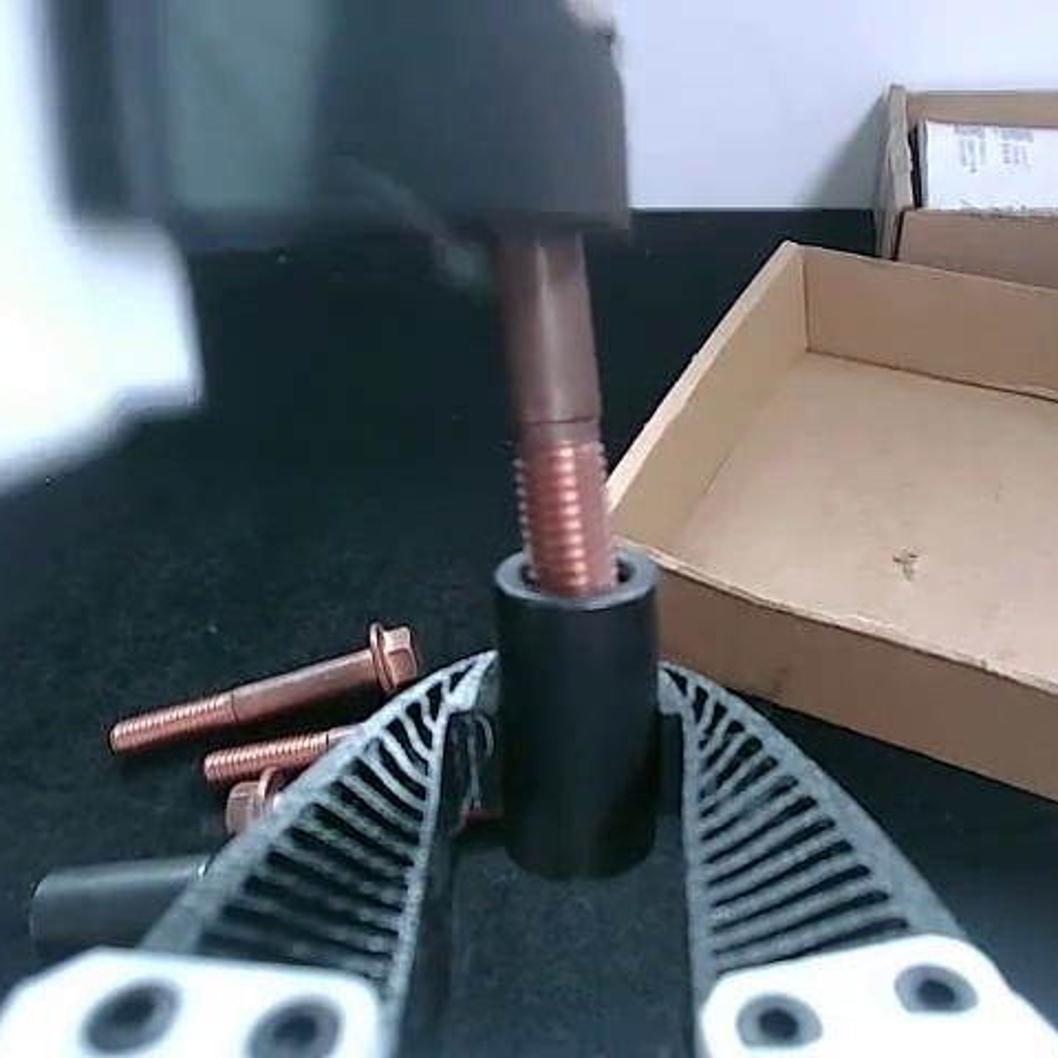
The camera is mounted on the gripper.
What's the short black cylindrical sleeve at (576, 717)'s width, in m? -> 0.018 meters
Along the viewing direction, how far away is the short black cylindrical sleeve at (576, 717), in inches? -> 4.3 inches
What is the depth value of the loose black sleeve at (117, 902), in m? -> 0.210 meters
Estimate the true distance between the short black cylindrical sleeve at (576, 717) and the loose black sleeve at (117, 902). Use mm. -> 152 millimeters
